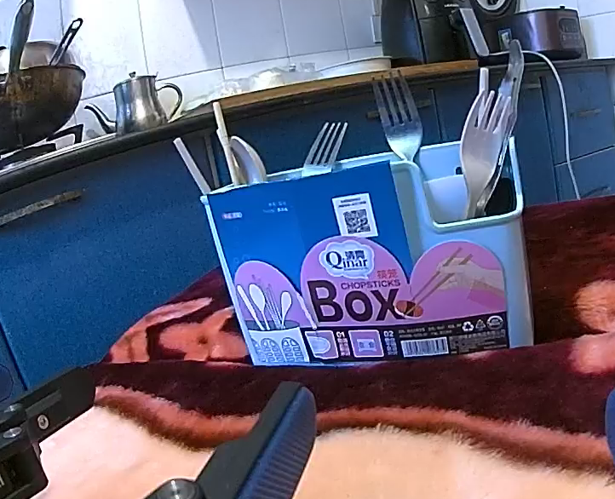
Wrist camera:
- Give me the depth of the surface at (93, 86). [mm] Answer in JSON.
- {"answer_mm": 1122}
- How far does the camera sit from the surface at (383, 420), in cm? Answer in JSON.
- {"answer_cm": 23.4}
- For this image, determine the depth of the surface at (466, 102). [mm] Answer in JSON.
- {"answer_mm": 1027}
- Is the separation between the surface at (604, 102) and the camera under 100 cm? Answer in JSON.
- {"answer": false}
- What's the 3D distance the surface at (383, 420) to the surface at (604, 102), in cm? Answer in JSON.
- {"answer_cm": 145.1}
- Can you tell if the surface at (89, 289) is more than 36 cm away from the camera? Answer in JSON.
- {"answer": true}
